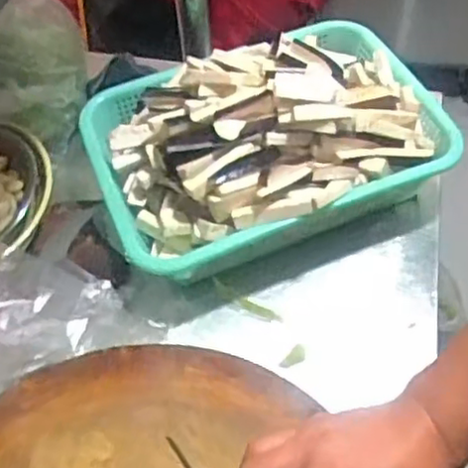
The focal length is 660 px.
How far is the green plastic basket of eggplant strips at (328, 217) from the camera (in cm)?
66.2
